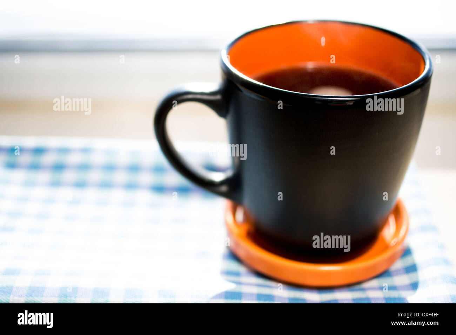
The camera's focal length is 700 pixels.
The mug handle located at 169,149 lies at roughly 13.3 inches from the camera.
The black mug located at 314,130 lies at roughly 11.2 inches from the camera.
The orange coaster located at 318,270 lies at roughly 12.6 inches from the camera.
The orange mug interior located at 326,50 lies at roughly 13.5 inches from the camera.
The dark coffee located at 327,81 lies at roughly 12.3 inches from the camera.
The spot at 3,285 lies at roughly 12.6 inches from the camera.
